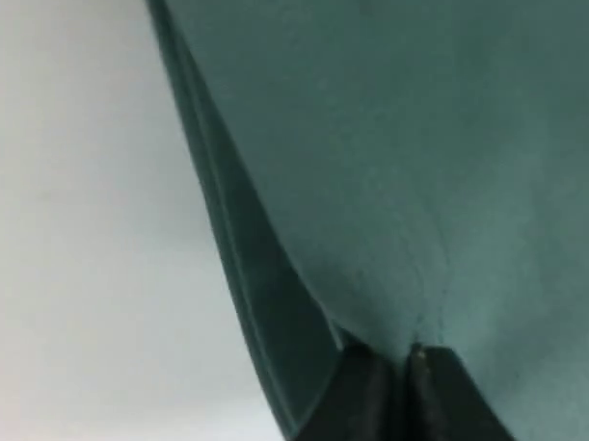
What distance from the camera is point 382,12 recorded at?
0.499ft

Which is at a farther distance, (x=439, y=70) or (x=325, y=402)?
(x=439, y=70)

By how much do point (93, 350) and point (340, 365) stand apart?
8.6cm

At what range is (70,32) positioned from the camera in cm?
15.5

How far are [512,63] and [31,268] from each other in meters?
0.100

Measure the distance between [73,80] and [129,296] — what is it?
4.4cm

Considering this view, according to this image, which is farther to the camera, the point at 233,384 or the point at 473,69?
the point at 233,384

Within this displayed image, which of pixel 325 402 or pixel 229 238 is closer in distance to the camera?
pixel 325 402

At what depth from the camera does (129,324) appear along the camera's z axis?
179mm

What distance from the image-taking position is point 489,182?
163 mm

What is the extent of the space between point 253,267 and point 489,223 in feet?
0.149

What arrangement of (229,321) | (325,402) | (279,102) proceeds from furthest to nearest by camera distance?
1. (229,321)
2. (279,102)
3. (325,402)

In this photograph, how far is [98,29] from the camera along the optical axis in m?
0.155

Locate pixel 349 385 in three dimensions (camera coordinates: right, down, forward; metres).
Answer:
(0.006, 0.019, 0.102)

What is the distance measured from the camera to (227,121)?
15.2 cm

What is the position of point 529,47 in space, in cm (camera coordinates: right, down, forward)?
(4.4, -3.2, 15.9)

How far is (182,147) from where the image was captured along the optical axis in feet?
0.537

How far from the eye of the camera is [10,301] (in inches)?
6.93

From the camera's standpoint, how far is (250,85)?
152mm

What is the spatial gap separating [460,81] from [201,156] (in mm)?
49

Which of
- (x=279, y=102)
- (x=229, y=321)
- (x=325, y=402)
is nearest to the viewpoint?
(x=325, y=402)

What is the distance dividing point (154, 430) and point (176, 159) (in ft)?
0.201

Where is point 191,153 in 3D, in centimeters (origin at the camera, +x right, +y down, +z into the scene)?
(-1.9, -1.2, 16.1)
